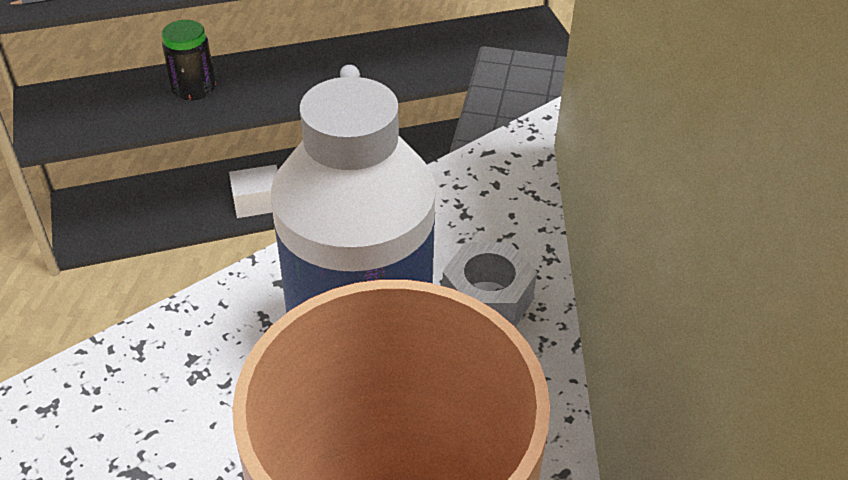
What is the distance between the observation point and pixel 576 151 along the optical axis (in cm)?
38.8

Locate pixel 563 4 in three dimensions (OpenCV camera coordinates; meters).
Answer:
(0.304, -0.512, 2.076)

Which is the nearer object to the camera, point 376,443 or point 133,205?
point 376,443

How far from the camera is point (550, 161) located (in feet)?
1.463

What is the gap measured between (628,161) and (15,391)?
23.4 cm

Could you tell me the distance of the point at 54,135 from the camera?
1384 millimetres

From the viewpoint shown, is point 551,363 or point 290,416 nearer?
point 290,416

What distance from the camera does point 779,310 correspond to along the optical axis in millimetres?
167

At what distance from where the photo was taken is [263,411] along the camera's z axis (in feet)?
0.785

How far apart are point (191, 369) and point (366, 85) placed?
0.133 m

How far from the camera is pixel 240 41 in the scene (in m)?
1.959

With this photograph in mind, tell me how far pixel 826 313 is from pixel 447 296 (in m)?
0.110

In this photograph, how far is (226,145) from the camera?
1.725m

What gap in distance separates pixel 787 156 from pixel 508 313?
0.208 metres

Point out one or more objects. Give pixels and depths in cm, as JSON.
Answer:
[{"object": "nut", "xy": [493, 270], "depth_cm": 38.6}]

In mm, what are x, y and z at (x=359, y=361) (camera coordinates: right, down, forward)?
(-18, 34, 264)

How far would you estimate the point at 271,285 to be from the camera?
1.276 ft

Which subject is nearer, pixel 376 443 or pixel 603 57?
pixel 376 443
